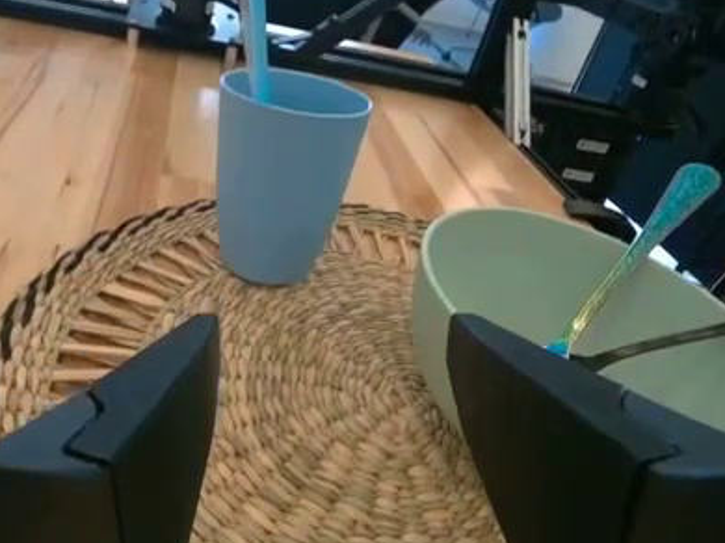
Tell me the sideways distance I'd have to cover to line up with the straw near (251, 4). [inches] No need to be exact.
1 to the left
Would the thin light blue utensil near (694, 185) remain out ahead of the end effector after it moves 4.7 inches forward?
Yes
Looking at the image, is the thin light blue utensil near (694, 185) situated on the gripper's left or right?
right
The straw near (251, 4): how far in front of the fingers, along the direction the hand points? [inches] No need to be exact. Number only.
7
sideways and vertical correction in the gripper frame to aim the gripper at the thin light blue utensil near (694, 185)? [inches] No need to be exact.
8 to the right, 1 down
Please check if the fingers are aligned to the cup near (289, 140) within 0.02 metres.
Yes
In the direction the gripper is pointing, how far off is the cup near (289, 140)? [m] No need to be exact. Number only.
0.18
